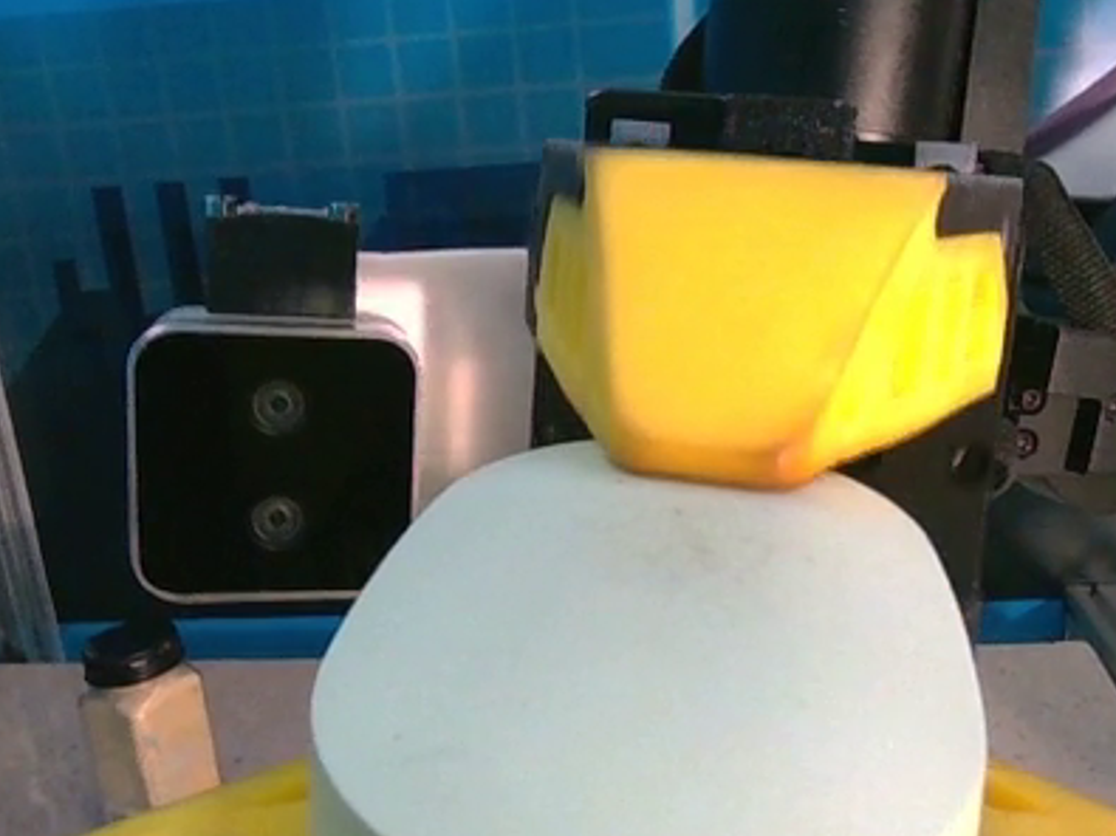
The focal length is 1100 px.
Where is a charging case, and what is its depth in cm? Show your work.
Pixel: (648, 732)
Edges: (315, 765), (984, 765)
Span in pixels = 984 − 315 = 669 px
Physical span ≈ 3.7 cm
Distance from the camera = focal length × physical span ÷ span in pixels = 1100 × 3.7 ÷ 669 = 6.1 cm
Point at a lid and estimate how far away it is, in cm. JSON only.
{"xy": [134, 651], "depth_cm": 49.4}
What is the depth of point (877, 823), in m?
0.057
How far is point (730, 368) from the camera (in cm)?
8.6
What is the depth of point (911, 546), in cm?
8.1
